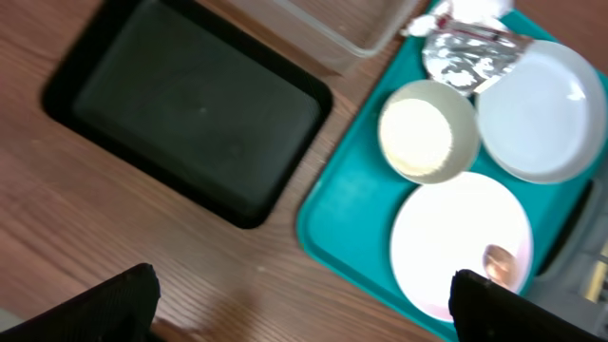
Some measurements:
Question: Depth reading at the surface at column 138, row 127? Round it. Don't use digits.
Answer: Fourteen inches.

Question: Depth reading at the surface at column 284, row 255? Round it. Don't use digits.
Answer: Fifteen inches.

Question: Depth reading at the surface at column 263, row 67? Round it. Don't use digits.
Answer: Fifteen inches.

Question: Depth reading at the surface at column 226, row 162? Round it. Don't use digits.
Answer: Fifteen inches.

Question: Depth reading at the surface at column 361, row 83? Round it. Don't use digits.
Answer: Fifteen inches.

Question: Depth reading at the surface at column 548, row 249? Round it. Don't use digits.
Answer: Sixteen inches.

